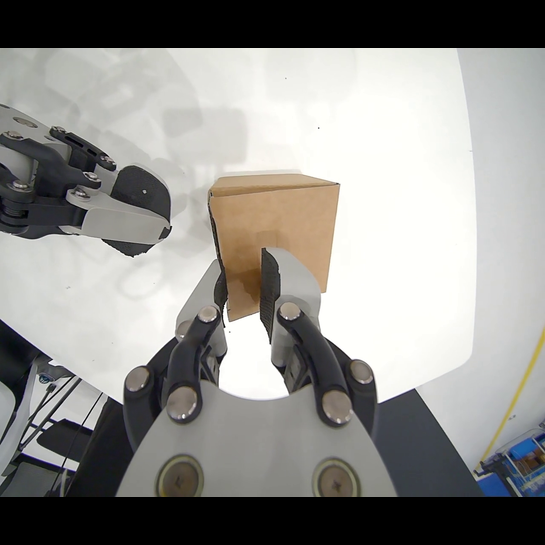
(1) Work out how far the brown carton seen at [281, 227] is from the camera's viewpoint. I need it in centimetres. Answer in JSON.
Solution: {"estimate_cm": 12.7}
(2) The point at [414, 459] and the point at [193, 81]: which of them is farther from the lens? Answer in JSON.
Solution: {"estimate": "point at [414, 459]"}
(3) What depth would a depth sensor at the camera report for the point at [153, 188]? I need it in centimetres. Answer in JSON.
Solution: {"estimate_cm": 12.6}
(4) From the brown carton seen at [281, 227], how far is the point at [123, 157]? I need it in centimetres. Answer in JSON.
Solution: {"estimate_cm": 15.8}
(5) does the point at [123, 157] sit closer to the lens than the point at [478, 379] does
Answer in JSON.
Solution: {"estimate": true}
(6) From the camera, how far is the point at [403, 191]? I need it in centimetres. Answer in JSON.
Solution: {"estimate_cm": 21.3}
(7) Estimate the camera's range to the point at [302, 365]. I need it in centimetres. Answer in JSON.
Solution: {"estimate_cm": 7.7}
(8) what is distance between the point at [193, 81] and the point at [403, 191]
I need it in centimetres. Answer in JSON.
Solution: {"estimate_cm": 22.5}
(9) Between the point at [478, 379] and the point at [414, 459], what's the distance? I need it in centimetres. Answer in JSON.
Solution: {"estimate_cm": 175.0}
